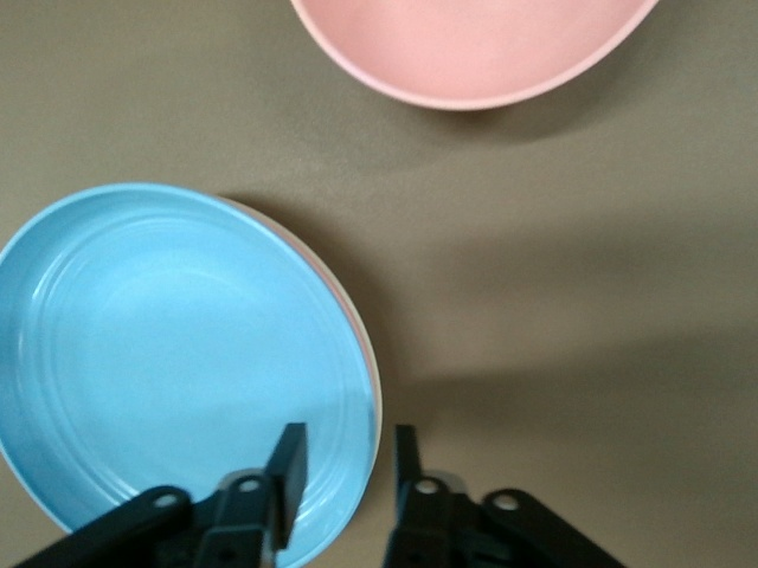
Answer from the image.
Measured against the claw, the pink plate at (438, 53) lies right.
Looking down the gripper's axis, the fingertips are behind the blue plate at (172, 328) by 2.9 inches.
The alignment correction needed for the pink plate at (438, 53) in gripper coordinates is 1.4 inches right and 5.9 inches up.
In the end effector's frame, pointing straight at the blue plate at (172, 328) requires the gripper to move up.
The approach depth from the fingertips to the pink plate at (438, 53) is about 1.6 inches.
